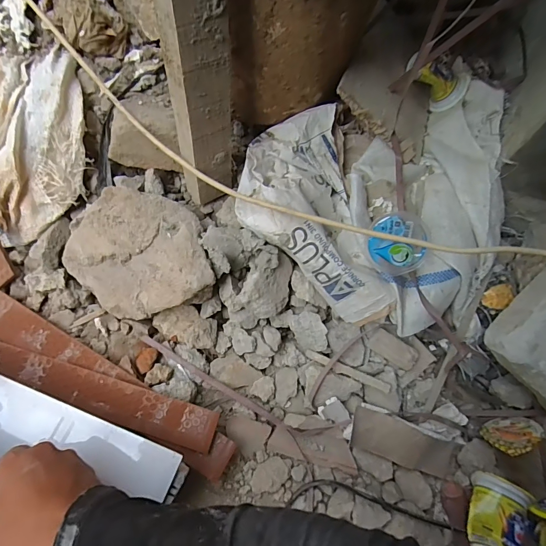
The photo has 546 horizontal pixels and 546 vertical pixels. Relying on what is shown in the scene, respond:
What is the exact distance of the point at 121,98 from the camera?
0.505 m

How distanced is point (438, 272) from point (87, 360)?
19.39 inches

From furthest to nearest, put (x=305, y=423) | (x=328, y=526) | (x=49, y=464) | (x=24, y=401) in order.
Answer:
(x=305, y=423) > (x=24, y=401) > (x=49, y=464) > (x=328, y=526)

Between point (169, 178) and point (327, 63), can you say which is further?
point (169, 178)

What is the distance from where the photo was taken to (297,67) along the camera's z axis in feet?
1.382

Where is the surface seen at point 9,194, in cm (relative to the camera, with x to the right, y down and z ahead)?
(-35.4, -10.6, 48.3)

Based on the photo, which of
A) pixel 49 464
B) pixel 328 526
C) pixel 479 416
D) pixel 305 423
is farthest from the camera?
pixel 479 416

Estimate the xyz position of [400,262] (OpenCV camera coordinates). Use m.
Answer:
(0.148, -0.012, 0.417)

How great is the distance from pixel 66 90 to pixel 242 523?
1.794 feet

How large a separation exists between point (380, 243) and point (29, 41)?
53.8cm

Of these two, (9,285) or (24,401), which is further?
(9,285)

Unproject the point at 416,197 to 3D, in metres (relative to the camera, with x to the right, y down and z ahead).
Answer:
(0.212, -0.111, 0.530)

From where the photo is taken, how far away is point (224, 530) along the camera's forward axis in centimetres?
26.9

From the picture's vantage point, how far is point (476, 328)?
0.536 metres

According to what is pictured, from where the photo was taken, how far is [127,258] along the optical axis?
0.473 metres

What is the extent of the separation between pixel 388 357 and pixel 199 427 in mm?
283

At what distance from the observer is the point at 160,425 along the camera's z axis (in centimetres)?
45.6

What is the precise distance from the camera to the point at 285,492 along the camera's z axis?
0.486m

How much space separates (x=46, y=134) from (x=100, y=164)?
71 mm

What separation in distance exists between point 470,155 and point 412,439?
15.79 inches

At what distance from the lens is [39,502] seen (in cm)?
27.5

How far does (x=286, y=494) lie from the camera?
0.486m
